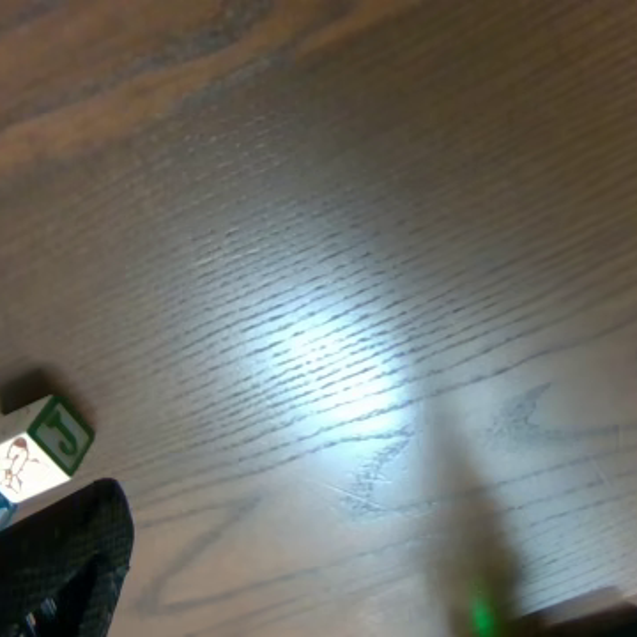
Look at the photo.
What is the forward (approach-axis) distance from the jaw tips to the block at (29, 453)? Tell me briefly.
Answer:
Close to 12.1 cm.
Which way is the block at (29, 453) from the fingertips, left or right, and how far? Tell me briefly.
Answer:
Probably 15.9 cm left.
